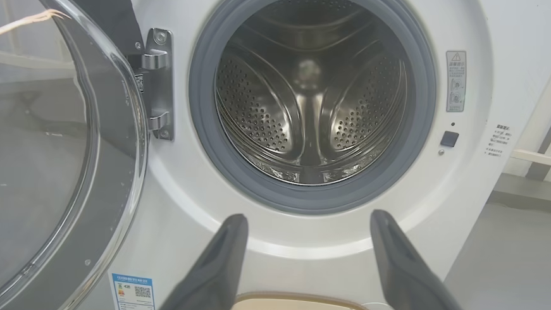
point 476,203 depth estimate (inches): 18
point 456,70 depth estimate (inches): 16
point 399,279 depth estimate (inches): 3
point 159,233 depth estimate (inches): 20
point 285,42 depth estimate (inches): 28
point 536,158 depth estimate (inches): 54
